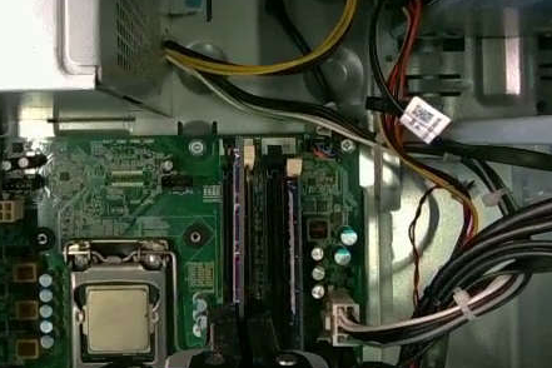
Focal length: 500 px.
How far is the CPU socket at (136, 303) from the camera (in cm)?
23.3
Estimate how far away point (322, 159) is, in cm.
24.0
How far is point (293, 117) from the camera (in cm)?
23.9
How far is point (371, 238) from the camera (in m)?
0.250
